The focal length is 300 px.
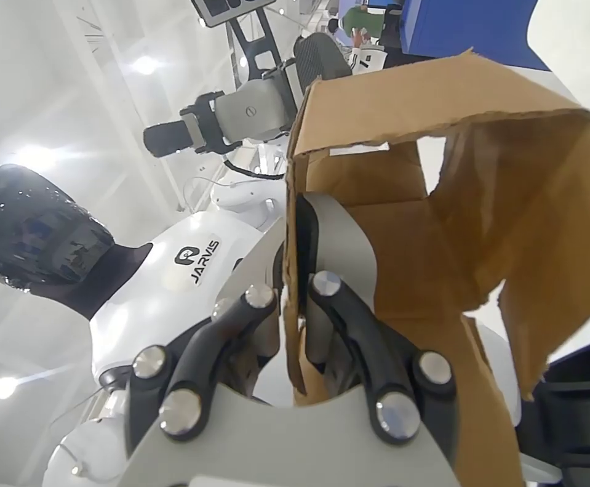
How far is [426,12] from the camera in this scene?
996 millimetres

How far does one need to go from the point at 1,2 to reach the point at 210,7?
152.80 inches

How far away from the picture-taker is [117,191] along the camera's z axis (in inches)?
150.84

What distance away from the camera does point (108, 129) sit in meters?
3.497

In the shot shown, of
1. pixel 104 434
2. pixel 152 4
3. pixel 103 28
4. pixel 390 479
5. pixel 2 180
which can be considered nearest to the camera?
pixel 390 479

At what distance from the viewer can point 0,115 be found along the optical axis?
2.484m

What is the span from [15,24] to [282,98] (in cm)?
395.5

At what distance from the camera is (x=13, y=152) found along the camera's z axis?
2687 millimetres

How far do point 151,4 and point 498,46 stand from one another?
449.5cm

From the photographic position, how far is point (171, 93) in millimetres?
4269

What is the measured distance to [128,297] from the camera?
405 mm

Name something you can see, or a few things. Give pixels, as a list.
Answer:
- carton (497, 247)

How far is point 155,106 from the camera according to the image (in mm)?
4073

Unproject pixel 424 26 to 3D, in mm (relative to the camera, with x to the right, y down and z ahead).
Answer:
(509, -828, 1032)

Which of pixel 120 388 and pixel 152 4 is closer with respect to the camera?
pixel 120 388

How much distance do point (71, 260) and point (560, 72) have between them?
2.642 ft

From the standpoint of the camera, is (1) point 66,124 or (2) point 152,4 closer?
(1) point 66,124

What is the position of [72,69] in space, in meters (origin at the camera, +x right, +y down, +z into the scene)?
(-2.496, -1.942, 2.931)
